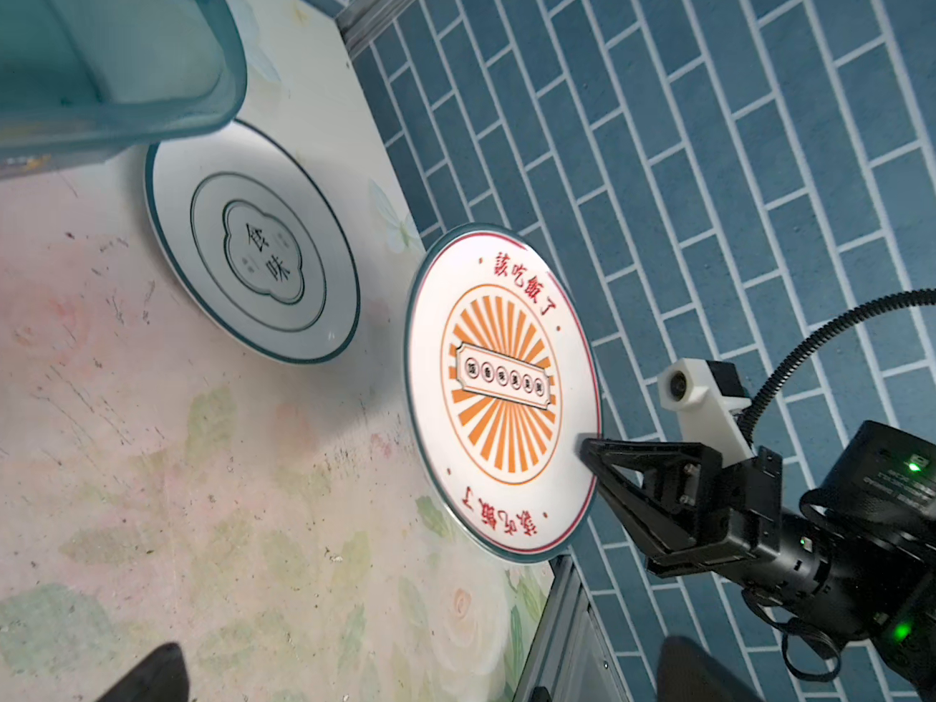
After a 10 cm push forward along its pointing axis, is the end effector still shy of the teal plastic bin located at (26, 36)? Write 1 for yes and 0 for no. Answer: 1
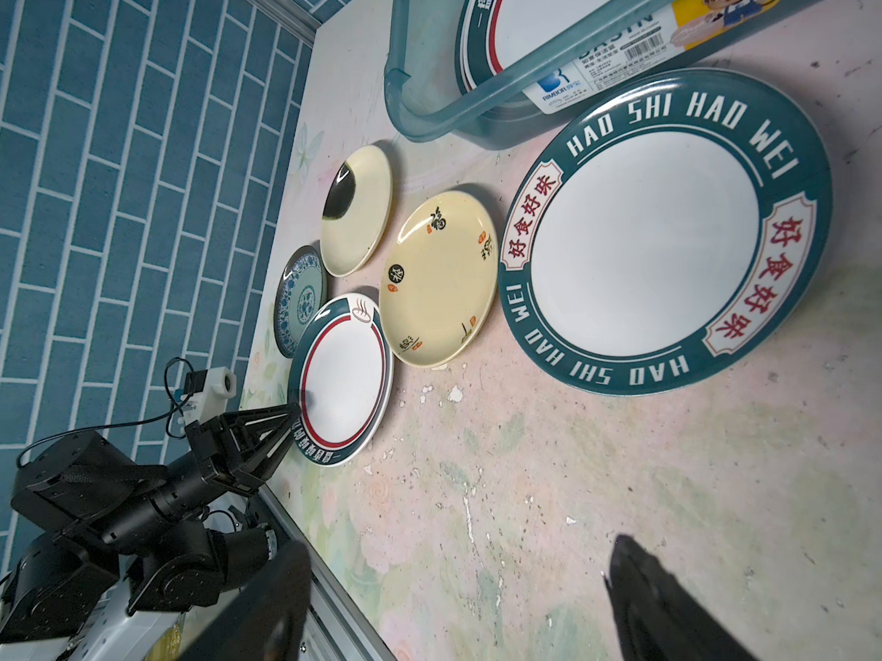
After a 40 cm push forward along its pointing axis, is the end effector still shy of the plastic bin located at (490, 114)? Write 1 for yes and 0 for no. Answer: 0
